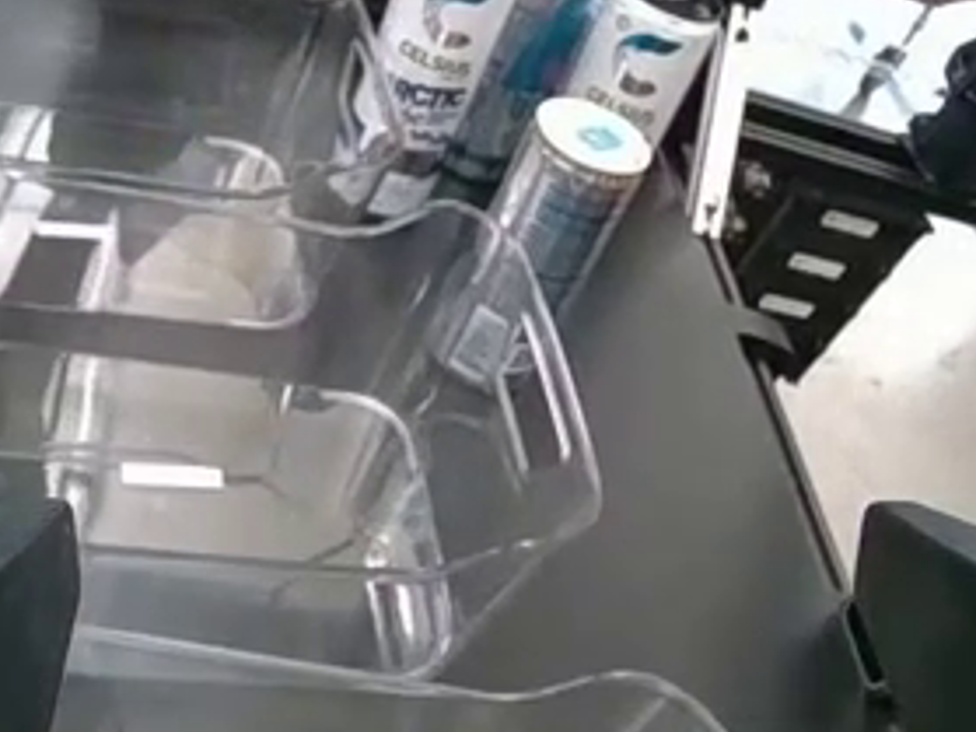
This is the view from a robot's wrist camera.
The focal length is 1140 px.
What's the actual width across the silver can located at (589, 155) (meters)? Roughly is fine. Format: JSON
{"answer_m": 0.05}
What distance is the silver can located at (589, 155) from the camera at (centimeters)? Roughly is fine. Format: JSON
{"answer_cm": 47}
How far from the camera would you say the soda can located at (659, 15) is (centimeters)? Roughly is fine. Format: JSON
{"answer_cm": 55}
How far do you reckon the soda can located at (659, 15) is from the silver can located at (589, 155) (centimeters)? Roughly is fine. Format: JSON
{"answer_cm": 12}
